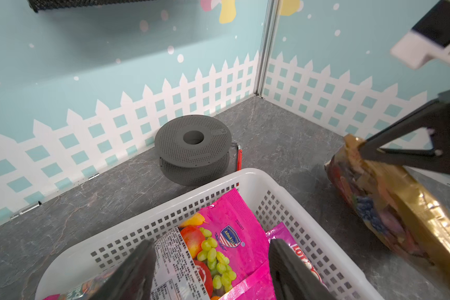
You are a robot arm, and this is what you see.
Query: gripper-frame offset to the basket at x=104, y=250, in m?
Result: 0.147 m left / 0.139 m down / 0.098 m forward
